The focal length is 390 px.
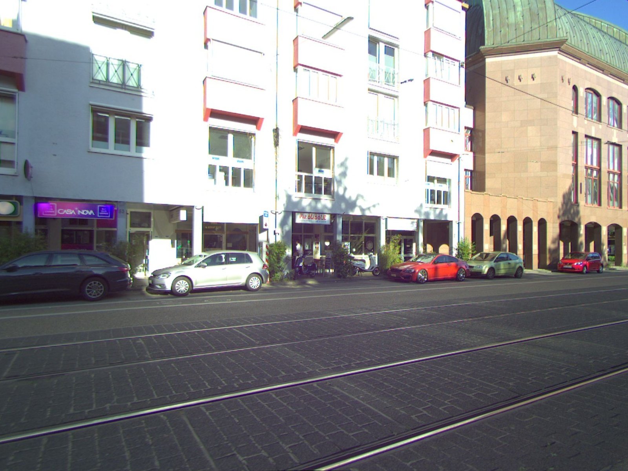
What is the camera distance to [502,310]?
889 cm

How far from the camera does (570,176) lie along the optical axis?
1218 inches

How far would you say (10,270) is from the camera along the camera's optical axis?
34.5ft

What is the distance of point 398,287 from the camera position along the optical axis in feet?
51.0

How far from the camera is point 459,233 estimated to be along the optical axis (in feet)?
78.2

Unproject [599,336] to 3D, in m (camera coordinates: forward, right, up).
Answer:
(6.44, 4.74, -1.61)

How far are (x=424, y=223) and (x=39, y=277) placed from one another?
2185cm

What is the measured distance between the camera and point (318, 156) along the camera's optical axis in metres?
21.7

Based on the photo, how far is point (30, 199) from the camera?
12.8 metres

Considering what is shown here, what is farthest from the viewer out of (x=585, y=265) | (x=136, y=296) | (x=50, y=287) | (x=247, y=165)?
(x=585, y=265)

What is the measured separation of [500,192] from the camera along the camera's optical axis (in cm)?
2968

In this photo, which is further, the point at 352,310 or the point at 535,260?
the point at 535,260

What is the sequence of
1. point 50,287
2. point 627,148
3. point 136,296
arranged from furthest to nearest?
point 627,148, point 136,296, point 50,287

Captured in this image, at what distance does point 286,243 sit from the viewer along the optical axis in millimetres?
17687

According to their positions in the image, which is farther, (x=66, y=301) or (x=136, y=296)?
(x=136, y=296)

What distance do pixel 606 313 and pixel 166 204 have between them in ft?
47.1

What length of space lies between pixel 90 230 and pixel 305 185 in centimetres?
979

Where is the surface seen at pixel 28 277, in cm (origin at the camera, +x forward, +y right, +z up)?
(1073, -798, -113)

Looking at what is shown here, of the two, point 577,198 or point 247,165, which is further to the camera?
point 577,198

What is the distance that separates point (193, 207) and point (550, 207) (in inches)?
1027

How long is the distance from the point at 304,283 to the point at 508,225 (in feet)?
57.1

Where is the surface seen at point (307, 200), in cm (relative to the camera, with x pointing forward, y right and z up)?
(1832, -33, 160)

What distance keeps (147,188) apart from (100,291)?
4.63m
